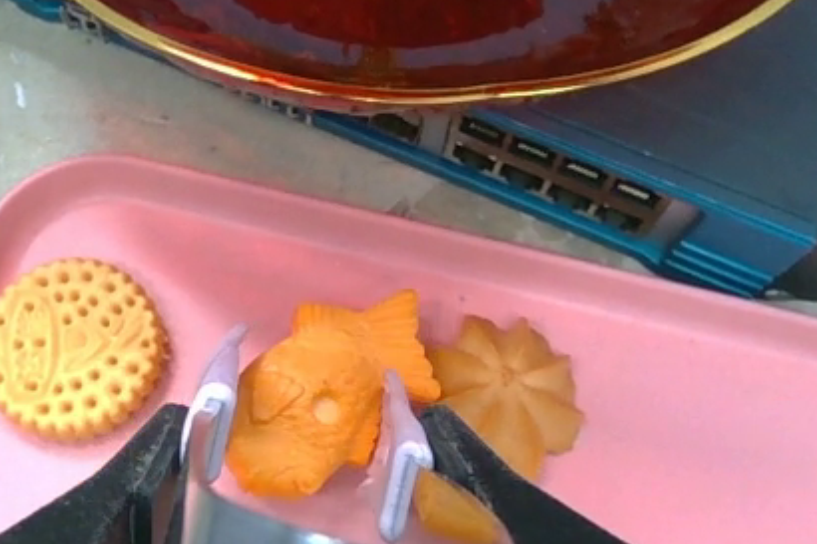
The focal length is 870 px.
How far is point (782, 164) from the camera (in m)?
0.21
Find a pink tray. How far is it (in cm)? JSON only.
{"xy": [790, 431], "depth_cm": 22.3}
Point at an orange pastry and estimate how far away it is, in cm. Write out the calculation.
Location: (503, 375)
Edges: (459, 336), (572, 443)
Size in pixels = √((572 − 459)² + (443 − 336)²) = 156 px
True size ≈ 3.9 cm
Depth = focal length × true size ÷ size in pixels = 870 × 3.9 ÷ 156 = 21.8 cm
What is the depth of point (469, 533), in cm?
9.4
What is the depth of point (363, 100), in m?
0.16
